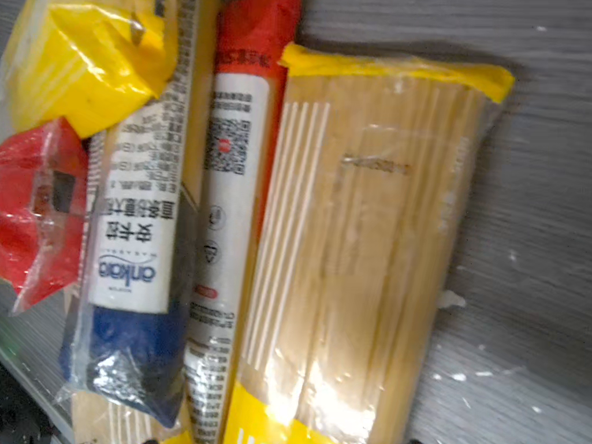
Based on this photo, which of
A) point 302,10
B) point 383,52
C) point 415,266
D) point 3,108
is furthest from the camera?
point 3,108

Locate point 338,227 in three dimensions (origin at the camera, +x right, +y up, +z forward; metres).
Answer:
(0.016, -0.002, 0.152)

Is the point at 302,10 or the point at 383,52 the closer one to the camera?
the point at 383,52

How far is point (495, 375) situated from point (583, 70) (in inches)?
4.17

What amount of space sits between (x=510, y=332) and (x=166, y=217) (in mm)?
139

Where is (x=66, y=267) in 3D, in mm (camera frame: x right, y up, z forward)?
(-109, -20, 179)

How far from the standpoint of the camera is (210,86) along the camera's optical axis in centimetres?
17.8

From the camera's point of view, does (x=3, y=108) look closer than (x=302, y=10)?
No

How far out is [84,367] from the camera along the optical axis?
0.155 m

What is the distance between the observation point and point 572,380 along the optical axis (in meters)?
0.135

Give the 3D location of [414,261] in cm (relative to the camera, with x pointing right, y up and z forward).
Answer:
(4.2, -1.4, 14.0)

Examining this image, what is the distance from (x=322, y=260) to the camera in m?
0.154

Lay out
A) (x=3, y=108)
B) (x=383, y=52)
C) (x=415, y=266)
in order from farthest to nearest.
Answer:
(x=3, y=108)
(x=383, y=52)
(x=415, y=266)

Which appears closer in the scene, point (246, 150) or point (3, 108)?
point (246, 150)

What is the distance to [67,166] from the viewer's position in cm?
18.1

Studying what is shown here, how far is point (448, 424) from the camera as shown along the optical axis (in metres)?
0.155

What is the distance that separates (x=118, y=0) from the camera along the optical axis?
13.5 cm

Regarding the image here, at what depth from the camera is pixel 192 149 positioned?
0.545ft

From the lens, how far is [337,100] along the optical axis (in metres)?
0.155

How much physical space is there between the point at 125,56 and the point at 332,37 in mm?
95

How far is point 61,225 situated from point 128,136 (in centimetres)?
5.3

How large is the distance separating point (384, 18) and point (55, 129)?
155 millimetres

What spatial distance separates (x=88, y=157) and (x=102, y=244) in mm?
57
